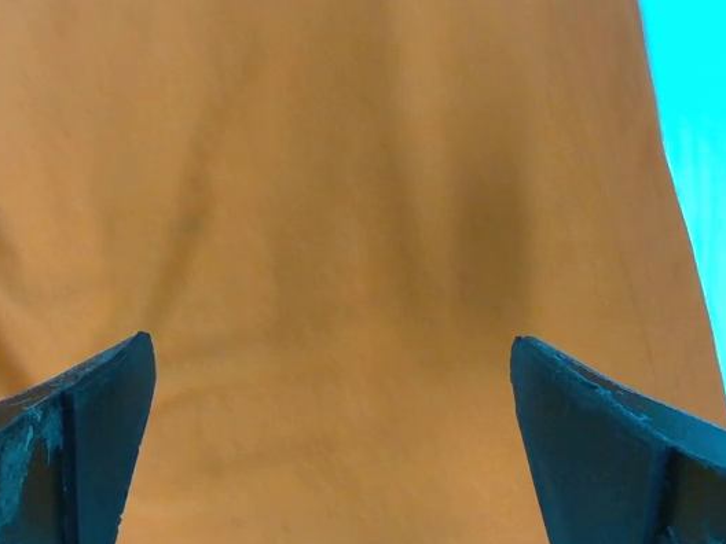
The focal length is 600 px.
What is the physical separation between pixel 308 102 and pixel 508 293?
0.094 m

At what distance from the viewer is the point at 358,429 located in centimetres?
22.2

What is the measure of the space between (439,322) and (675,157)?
0.299 feet

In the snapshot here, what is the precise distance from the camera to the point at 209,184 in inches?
8.42

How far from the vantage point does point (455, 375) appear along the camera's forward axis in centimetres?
21.1

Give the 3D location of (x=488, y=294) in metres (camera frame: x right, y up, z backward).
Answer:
(0.043, -0.008, -0.203)

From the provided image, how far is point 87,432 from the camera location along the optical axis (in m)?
0.107

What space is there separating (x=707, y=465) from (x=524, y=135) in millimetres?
136

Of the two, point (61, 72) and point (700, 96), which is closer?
point (700, 96)

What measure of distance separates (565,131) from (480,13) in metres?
0.046

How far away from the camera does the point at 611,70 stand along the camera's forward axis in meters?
0.184

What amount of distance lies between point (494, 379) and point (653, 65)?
113 millimetres

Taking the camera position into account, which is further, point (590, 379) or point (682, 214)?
point (682, 214)

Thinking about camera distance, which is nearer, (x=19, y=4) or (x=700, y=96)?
(x=700, y=96)

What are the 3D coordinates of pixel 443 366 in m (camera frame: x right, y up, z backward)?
(0.028, -0.033, -0.211)

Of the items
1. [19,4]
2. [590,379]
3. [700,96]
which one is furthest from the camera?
[19,4]

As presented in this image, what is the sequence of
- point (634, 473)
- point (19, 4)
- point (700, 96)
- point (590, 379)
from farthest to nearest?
point (19, 4) > point (700, 96) > point (590, 379) > point (634, 473)

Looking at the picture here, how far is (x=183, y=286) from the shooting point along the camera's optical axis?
0.223 meters

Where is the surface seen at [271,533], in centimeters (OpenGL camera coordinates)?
(-3.7, -10.5, -23.7)

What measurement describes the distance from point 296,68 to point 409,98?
0.131 ft

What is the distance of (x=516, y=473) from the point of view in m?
0.215

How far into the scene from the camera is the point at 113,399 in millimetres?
119

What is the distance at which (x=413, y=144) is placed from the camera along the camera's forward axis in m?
0.198
